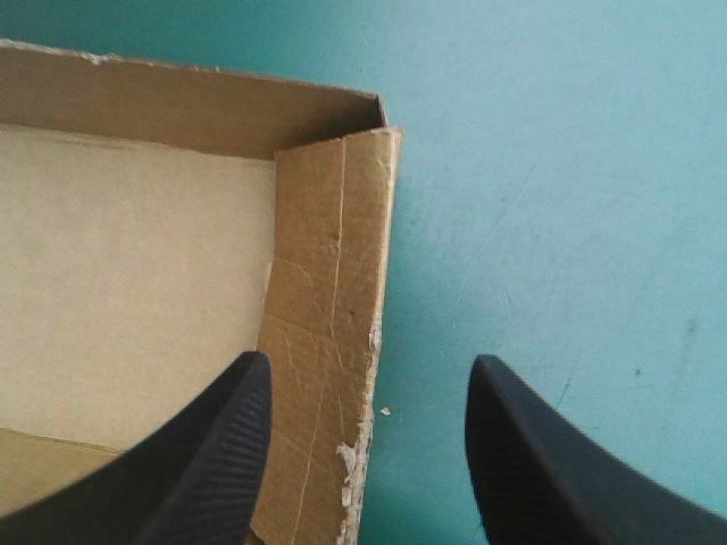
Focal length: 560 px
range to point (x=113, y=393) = 305 millimeters
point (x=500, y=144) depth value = 315 millimeters
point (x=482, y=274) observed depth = 311 millimeters
